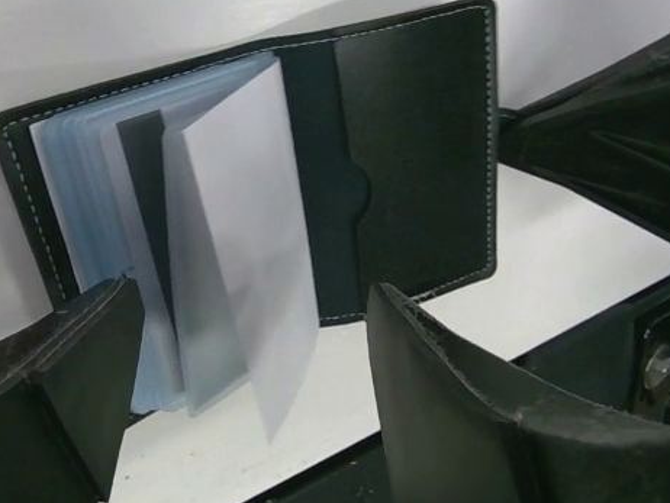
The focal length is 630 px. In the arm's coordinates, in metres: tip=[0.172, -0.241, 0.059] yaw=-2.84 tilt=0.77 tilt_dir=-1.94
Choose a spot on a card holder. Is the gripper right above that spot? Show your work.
Card holder: pixel (387, 79)
Spot straight below the gripper: (230, 277)
Gap right in the picture ≈ 0.067 m
Gap up in the picture ≈ 0.044 m
Picture right, in the arm's axes = (cos(yaw), sin(yaw)) = (cos(-2.84), sin(-2.84)) = (-0.955, -0.297)
Picture up, in the arm's axes = (-sin(yaw), cos(yaw)) = (0.297, -0.955)
Move = gap right × picture right + gap up × picture up = 0.067 × (-0.955, -0.297) + 0.044 × (0.297, -0.955) = (-0.051, -0.062) m
Goal = tip + move = (0.172, -0.241) + (-0.051, -0.062) = (0.121, -0.303) m
Length of the move = √((-0.051)² + (-0.062)²) = 0.080 m
Lined up (within 0.02 m)? 0.080 ≥ 0.02, so no
